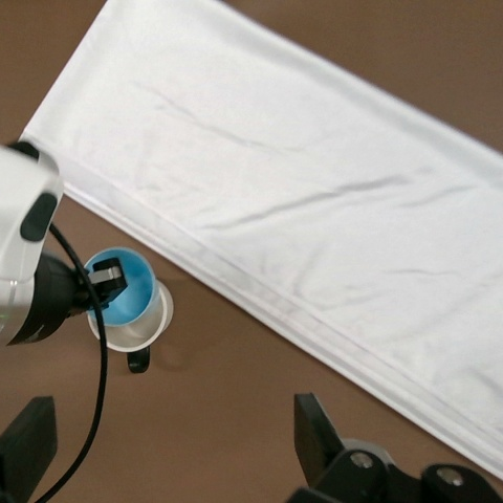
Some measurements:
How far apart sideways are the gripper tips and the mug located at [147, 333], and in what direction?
Looks like 53 mm left.
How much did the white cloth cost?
I can't tell the cloth's price from the photo.
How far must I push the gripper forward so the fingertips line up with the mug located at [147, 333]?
About 308 mm, forward only.
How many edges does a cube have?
A cube has 12 edges.
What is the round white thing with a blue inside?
It is a mug.
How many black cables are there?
There is one black cable.
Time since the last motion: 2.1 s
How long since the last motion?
It has been 2.1 s since the last motion.
